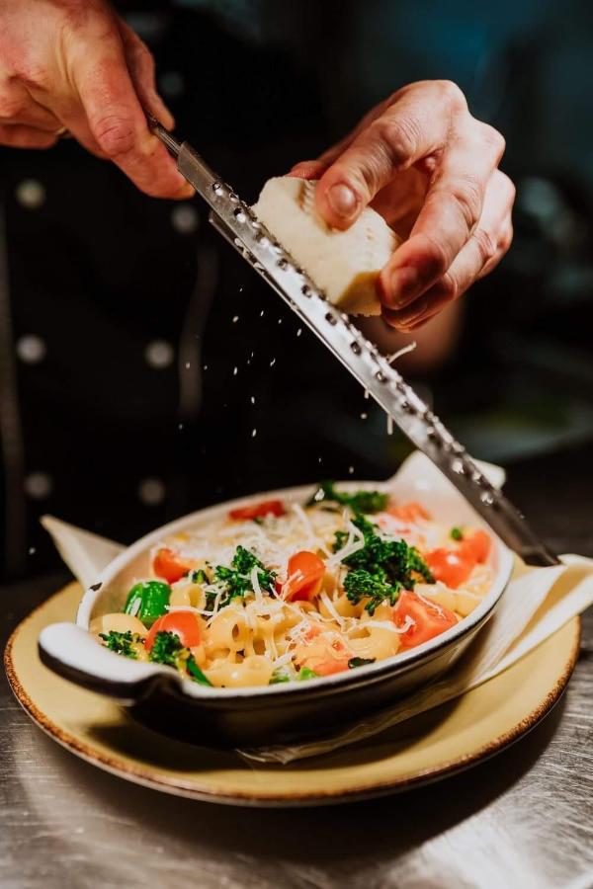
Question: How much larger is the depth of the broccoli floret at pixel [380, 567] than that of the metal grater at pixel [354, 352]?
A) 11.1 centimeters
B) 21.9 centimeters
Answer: A

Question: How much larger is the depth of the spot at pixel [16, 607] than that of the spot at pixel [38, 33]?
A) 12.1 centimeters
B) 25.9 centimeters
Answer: A

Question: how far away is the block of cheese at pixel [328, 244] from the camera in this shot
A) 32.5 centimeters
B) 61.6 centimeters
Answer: B

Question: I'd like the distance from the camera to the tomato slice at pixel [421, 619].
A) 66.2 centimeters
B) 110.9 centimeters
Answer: A

